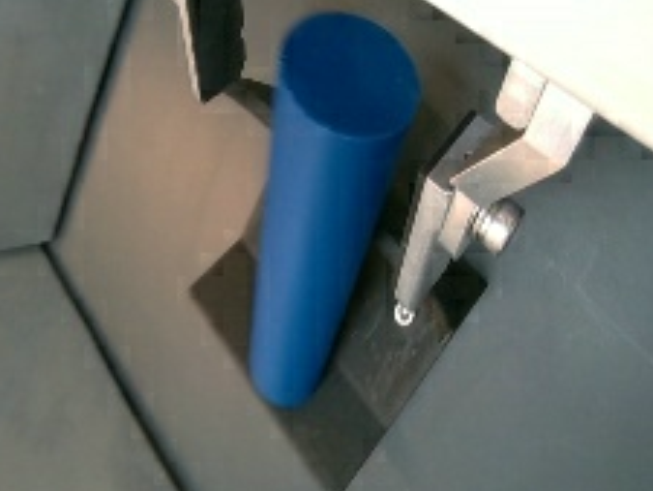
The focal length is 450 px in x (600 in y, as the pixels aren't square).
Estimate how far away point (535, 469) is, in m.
0.209
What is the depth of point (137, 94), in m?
0.328
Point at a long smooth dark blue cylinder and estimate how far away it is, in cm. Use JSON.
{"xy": [349, 91], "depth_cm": 12.2}
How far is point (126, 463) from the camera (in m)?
0.336
